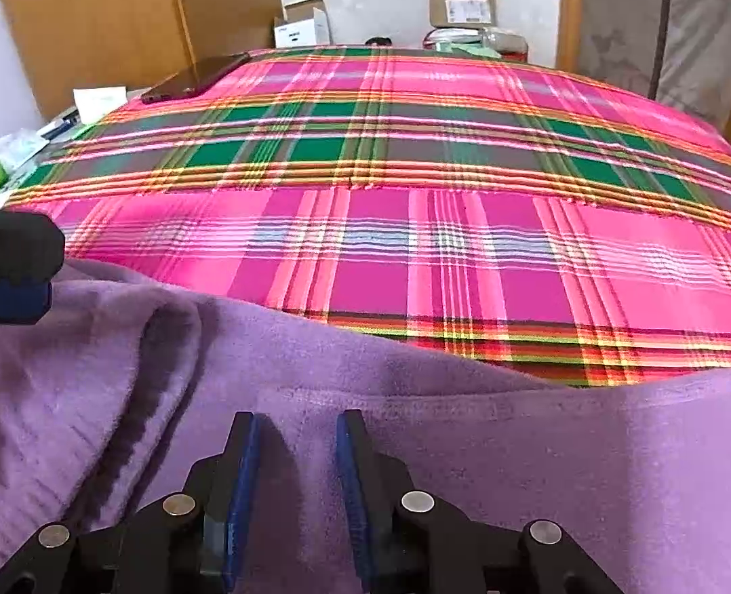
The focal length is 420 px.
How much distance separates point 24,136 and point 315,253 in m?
1.018

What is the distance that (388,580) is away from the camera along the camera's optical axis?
0.064 meters

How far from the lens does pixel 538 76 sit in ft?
1.408

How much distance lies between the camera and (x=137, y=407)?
123 mm

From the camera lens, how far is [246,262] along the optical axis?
8.19 inches

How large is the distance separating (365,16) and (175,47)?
0.682 meters

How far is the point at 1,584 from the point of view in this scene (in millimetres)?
37

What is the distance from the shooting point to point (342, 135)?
303 mm

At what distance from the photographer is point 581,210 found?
0.781 feet

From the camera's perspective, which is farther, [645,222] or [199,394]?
[645,222]

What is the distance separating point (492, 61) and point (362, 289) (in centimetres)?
43.8

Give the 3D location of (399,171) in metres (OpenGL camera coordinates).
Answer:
(0.024, 0.081, -0.265)

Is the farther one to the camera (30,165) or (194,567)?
(30,165)

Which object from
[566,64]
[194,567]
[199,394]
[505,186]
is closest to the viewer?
[194,567]

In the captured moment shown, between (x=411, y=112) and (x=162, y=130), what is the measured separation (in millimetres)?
229

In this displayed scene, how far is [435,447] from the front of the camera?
0.117 meters

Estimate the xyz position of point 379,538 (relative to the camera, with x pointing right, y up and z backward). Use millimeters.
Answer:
(4, -46, -71)

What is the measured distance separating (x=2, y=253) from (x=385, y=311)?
0.148 meters

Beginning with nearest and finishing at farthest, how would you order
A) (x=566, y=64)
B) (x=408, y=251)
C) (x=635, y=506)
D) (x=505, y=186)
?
(x=635, y=506), (x=408, y=251), (x=505, y=186), (x=566, y=64)

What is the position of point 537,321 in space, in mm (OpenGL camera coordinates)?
(78, -10, -179)

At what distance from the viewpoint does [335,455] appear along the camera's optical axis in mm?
118

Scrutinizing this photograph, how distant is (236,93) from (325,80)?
9.4cm

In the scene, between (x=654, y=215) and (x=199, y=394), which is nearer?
(x=199, y=394)
